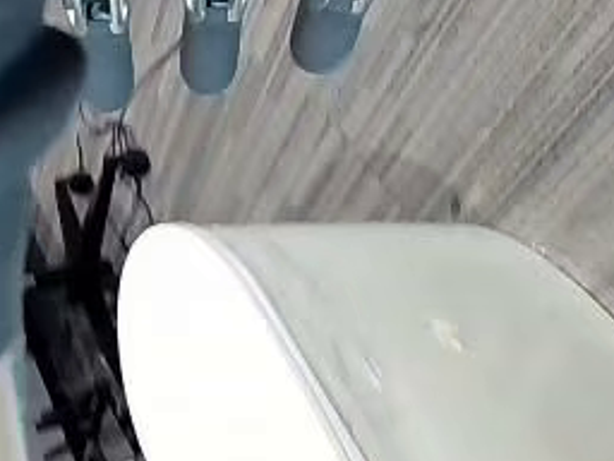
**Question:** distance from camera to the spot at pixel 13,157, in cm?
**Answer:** 5.2 centimeters.

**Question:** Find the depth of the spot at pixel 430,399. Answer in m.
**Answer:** 0.573 meters.

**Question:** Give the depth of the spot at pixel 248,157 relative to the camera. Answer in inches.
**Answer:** 48.5 inches.

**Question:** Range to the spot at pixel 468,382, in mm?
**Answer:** 603 millimeters.

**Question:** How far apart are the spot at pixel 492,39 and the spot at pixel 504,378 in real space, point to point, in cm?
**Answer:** 37.4 centimeters.

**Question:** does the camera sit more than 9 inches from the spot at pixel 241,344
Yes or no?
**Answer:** Yes.

